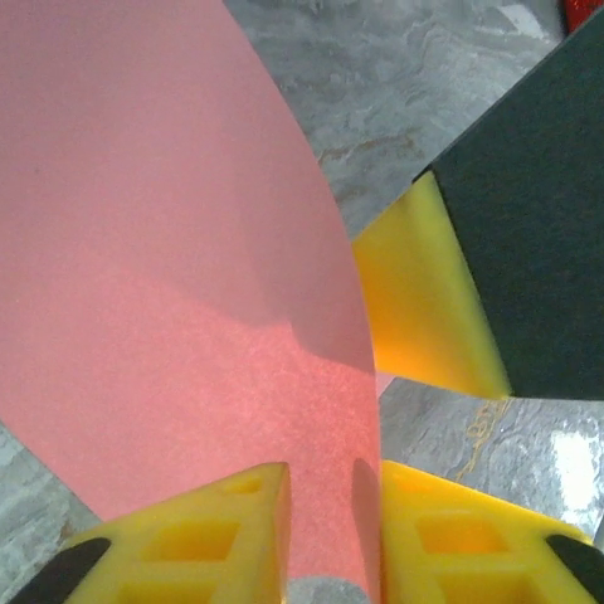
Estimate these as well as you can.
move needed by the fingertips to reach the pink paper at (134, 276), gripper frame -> Left by 2.1 in, then up by 0.7 in, then forward by 2.3 in
